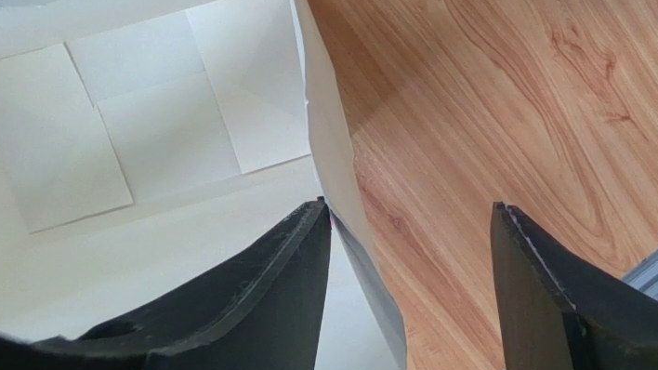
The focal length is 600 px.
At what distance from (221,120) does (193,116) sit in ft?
0.06

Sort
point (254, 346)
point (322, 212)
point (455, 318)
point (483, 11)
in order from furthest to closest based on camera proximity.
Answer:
point (455, 318)
point (483, 11)
point (322, 212)
point (254, 346)

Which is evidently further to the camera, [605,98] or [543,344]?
[605,98]

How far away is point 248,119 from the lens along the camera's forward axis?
0.39 m

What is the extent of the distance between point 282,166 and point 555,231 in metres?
0.20

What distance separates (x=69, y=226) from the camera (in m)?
0.41

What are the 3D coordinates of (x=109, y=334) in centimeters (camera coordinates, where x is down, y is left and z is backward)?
(1.8, 2.6, -7.7)

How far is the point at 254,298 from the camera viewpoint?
3.57 inches

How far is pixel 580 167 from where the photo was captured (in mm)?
407

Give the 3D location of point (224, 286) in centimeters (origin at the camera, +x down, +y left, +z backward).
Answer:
(1.6, 1.6, -9.7)

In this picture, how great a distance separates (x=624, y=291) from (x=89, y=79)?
1.193 ft

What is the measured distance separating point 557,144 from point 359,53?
15.2 cm

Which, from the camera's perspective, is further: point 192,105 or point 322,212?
point 192,105

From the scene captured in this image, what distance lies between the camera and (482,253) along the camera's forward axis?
1.388ft

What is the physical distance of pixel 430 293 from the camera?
43.0cm

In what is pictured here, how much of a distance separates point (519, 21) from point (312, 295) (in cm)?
31.0

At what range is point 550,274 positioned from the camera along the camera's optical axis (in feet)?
0.30

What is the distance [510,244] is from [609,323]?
0.159ft

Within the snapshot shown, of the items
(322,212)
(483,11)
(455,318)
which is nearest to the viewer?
(322,212)

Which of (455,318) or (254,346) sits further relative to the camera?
(455,318)

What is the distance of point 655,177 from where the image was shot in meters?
0.41

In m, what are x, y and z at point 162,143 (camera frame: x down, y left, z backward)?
(-0.027, 0.104, -0.397)

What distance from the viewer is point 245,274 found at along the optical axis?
0.10 meters
